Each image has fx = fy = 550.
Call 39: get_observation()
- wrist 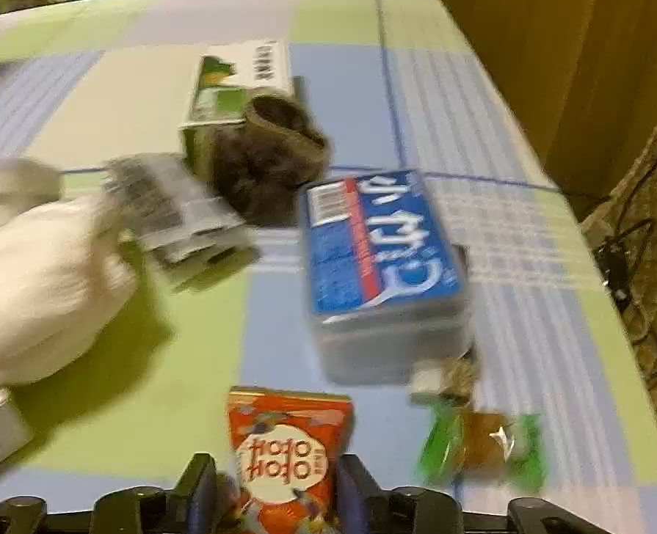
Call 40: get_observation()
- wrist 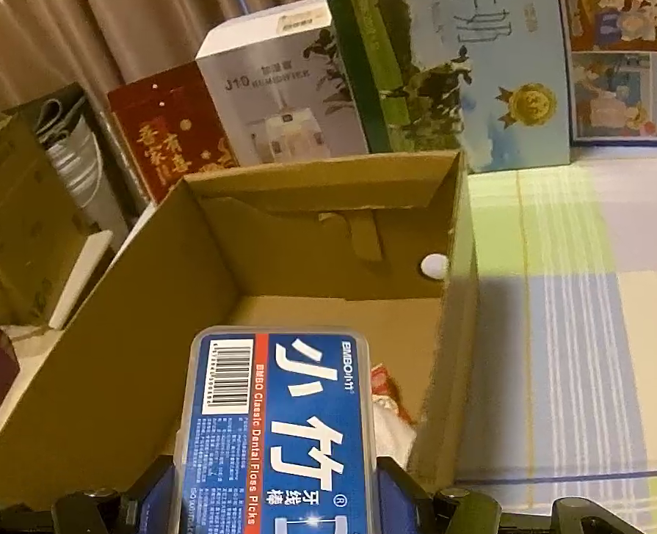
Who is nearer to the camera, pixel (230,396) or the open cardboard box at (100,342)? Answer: pixel (230,396)
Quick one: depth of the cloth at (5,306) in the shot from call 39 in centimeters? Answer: ~14.9 cm
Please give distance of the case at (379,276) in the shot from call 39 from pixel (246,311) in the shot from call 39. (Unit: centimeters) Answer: ~6.2 cm
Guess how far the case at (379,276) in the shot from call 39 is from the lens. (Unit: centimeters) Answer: ~18.3 cm
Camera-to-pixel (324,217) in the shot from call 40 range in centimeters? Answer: ~39.7 cm
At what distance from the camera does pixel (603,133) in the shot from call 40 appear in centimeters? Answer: ~52.2 cm
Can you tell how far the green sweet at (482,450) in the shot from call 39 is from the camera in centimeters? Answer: ~16.3 cm
